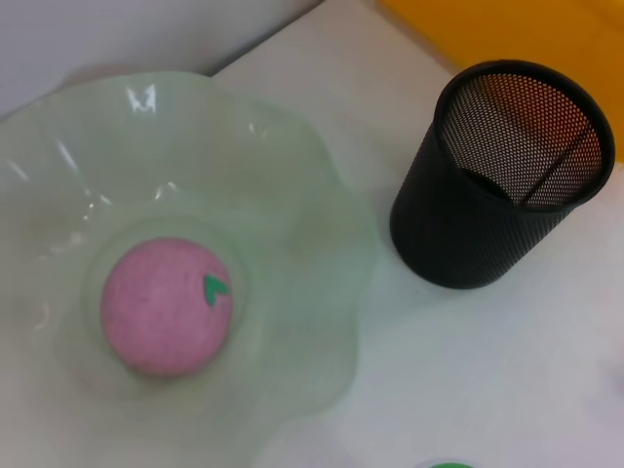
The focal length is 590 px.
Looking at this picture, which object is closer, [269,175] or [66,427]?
[66,427]

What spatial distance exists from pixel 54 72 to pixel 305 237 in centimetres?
16.0

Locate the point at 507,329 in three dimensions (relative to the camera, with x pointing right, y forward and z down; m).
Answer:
(0.116, 0.342, 0.053)

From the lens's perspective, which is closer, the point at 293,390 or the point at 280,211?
the point at 293,390

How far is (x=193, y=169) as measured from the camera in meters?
0.35

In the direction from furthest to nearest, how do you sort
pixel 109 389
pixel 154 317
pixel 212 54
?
pixel 212 54 → pixel 109 389 → pixel 154 317

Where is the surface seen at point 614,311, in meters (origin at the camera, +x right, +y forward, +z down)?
(0.181, 0.352, 0.044)

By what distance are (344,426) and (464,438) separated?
63 millimetres

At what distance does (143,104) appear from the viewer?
332mm

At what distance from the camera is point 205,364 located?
11.83 inches

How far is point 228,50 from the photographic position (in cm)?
40.6

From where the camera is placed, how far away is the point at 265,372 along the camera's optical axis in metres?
0.31

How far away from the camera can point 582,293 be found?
35.6 cm

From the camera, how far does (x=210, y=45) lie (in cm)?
38.9

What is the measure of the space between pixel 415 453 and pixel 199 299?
0.14 metres

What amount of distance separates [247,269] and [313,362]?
7.5 centimetres

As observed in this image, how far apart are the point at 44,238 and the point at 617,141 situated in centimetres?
33.2

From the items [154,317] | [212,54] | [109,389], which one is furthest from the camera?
[212,54]

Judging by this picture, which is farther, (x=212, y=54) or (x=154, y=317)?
(x=212, y=54)

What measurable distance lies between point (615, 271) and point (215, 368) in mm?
245

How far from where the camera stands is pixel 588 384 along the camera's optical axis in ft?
1.09

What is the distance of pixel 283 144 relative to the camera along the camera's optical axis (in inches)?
13.18

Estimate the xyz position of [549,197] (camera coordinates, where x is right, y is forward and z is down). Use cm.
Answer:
(13.3, 32.7, -2.1)
